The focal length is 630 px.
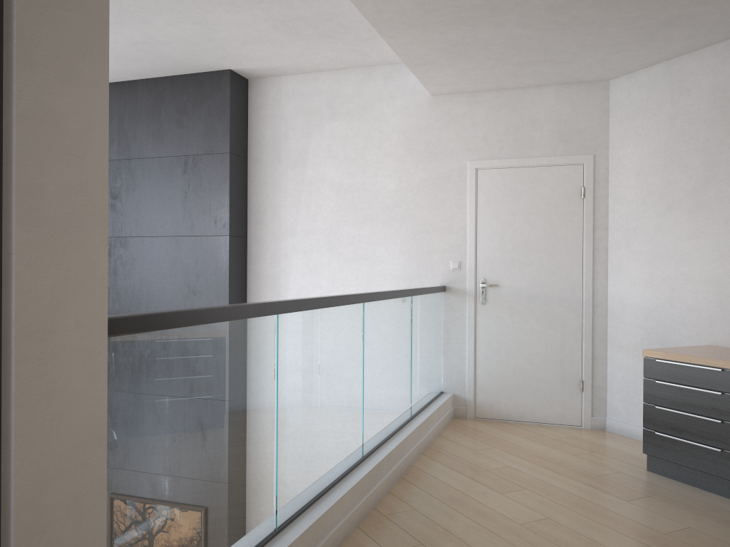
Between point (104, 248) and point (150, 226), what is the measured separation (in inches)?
184

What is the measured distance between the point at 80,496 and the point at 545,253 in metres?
4.24

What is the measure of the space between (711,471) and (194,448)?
9.55ft

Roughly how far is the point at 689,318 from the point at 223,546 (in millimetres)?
3468

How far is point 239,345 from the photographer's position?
7.11ft

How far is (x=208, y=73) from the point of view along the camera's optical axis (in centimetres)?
567

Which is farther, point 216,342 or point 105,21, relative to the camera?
point 216,342

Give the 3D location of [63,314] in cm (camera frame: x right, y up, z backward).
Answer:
(-63, -9, -132)

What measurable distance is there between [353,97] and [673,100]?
8.39 feet

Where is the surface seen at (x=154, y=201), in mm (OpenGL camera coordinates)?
(-1953, 671, -5862)

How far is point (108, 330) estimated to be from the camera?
154 cm

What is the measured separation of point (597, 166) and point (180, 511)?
4127 mm

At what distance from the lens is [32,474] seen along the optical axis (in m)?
1.25

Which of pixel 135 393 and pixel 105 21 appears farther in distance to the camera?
pixel 135 393

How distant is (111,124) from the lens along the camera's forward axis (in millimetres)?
6017

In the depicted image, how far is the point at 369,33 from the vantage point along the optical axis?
474 centimetres

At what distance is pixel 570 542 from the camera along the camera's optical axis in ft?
9.34

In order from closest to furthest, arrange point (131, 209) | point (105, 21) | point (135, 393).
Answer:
point (105, 21)
point (135, 393)
point (131, 209)

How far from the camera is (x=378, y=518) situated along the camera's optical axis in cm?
311

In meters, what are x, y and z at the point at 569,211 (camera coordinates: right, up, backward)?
(1.61, 0.48, -4.96)

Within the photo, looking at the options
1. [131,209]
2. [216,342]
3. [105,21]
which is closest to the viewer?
[105,21]

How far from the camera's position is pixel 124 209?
235 inches

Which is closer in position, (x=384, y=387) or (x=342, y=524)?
(x=342, y=524)
